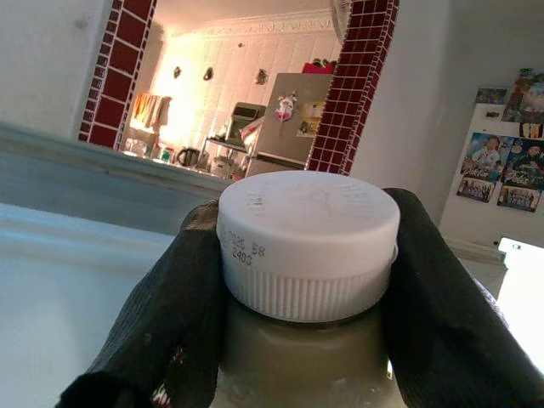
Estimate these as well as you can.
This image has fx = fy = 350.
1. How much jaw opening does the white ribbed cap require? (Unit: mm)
About 33 millimetres, judging by the image.
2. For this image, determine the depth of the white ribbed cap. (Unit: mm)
The depth is 57 millimetres.
